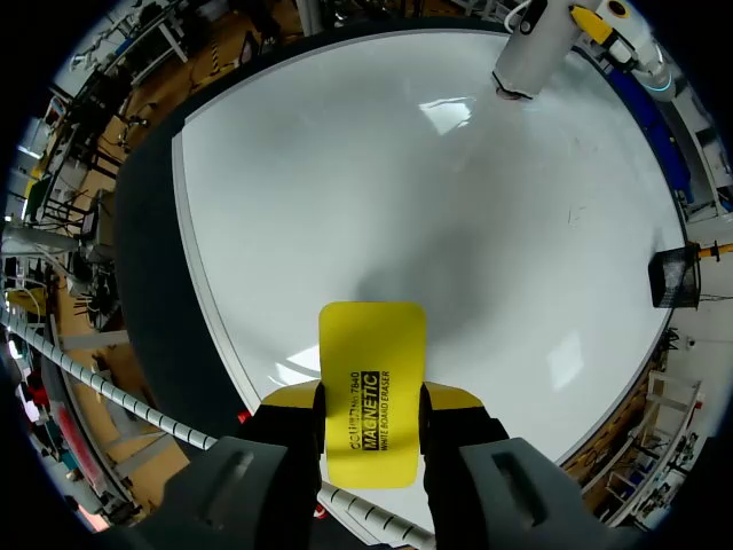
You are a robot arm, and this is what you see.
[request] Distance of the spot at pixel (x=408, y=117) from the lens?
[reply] 18 cm
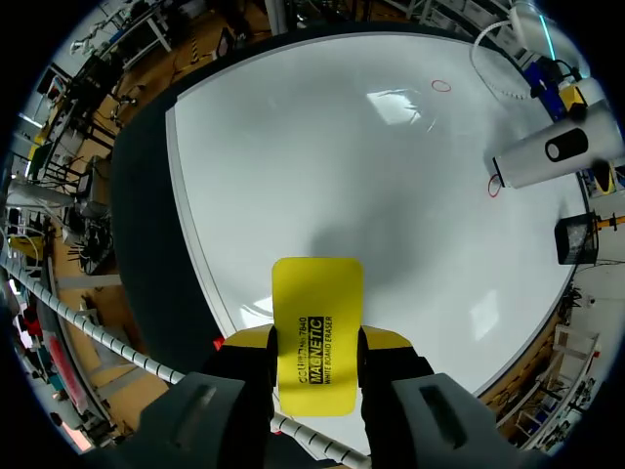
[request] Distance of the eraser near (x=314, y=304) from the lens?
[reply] 10 cm
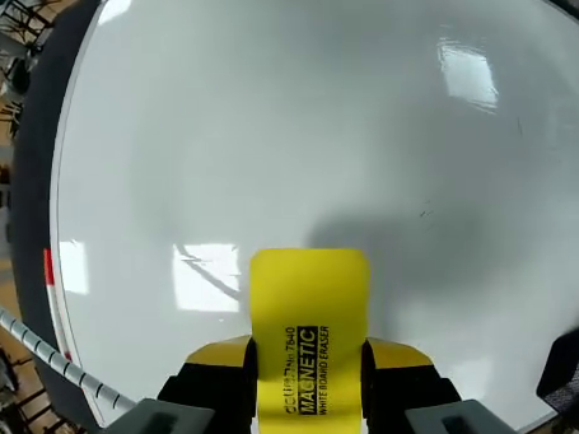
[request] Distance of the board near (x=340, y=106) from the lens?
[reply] 17 cm
